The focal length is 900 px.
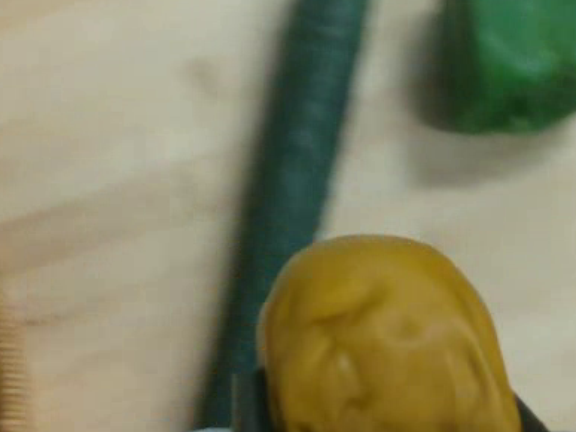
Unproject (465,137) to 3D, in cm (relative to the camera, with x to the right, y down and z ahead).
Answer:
(8.2, -3.6, 43.2)

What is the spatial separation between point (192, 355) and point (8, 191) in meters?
0.116

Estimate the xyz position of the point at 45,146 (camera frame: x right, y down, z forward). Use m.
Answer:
(-0.114, -0.033, 0.419)

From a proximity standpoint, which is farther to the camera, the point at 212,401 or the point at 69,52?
the point at 69,52

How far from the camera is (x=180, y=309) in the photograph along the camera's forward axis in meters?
0.397

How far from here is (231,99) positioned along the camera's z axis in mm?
432

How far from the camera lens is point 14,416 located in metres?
0.305

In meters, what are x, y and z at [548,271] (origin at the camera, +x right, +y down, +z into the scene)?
(0.116, 0.025, 0.414)

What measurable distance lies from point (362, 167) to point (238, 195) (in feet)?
0.195

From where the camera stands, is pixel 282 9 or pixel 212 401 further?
pixel 282 9

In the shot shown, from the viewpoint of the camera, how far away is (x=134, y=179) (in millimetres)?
416

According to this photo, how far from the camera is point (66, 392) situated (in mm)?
383

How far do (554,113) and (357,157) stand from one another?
0.088m

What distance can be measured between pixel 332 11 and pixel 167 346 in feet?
0.557

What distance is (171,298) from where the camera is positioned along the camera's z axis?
0.399 metres

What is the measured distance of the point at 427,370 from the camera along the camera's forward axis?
147mm

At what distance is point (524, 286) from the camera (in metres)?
0.411

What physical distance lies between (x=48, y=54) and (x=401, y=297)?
325 millimetres

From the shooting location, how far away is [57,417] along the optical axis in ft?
1.244

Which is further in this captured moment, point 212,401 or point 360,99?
point 360,99

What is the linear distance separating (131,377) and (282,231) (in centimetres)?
9.2
